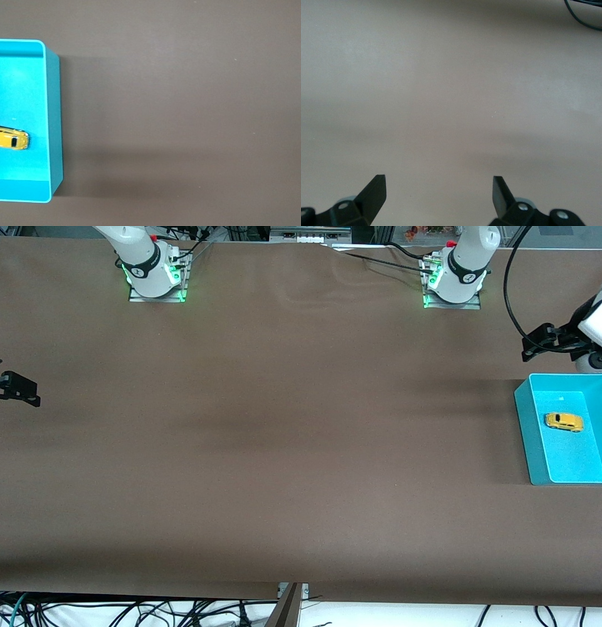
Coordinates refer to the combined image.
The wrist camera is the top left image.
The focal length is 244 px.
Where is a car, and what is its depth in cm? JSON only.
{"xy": [4, 138], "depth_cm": 54.8}
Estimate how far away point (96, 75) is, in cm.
55.5
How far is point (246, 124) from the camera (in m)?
0.573
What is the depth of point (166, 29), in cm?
53.5
